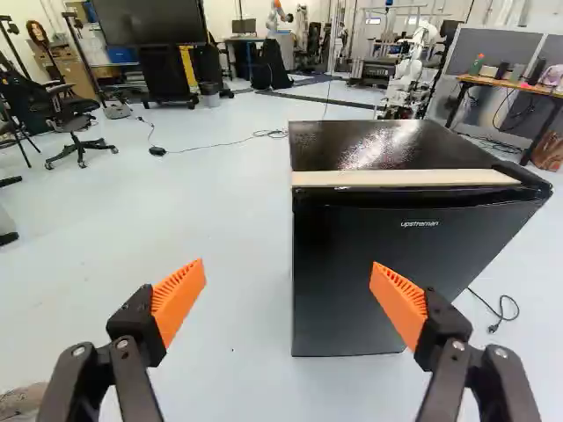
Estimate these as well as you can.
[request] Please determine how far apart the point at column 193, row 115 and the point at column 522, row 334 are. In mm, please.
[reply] 4440 millimetres.
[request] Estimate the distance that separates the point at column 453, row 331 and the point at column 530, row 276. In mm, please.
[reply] 1736 millimetres.
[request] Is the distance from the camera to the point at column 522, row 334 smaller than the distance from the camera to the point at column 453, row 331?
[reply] No.
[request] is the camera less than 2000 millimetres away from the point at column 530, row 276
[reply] Yes.
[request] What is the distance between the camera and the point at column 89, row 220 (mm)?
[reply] 1506 millimetres.
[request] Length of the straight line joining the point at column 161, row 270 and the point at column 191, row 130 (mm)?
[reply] 2484 millimetres.
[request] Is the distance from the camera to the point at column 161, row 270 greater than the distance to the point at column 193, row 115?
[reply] No.
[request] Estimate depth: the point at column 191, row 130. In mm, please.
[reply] 2990 millimetres.
